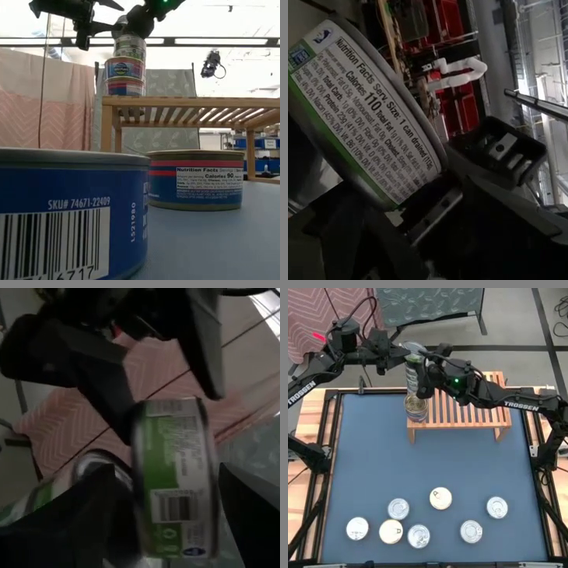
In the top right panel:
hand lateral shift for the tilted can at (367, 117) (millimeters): 18 left
